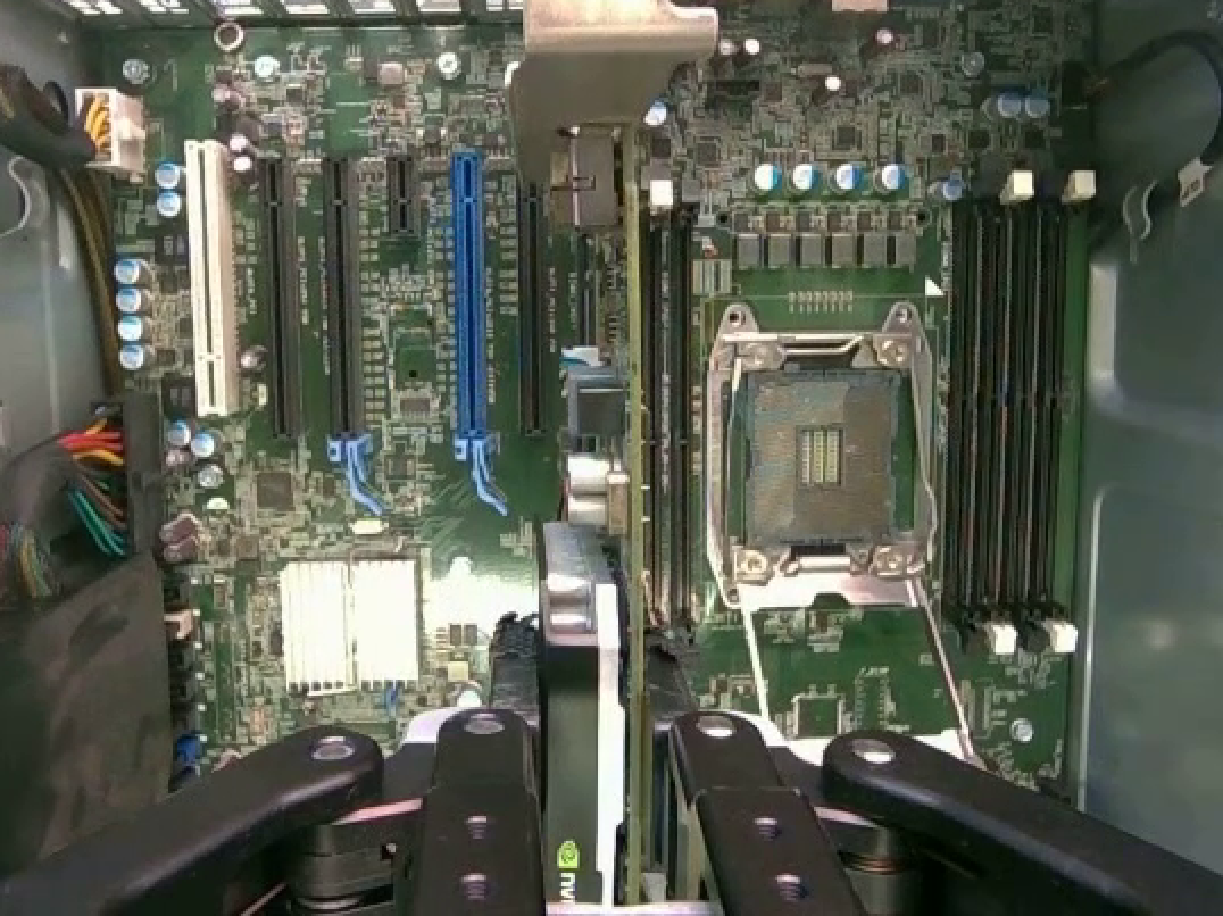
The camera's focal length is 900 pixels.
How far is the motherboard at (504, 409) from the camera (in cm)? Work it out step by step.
Real size ~ 30.4 cm
Edges: (169, 434), (1080, 368)
Size in pixels = sqrt((1080 - 169)**2 + (434 - 368)**2) = 913 px
Depth = focal length * real size / size in pixels = 900 * 30.4 / 913 = 30.0 cm
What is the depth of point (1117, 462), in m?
0.289
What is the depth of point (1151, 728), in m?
0.275
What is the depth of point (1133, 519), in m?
0.281
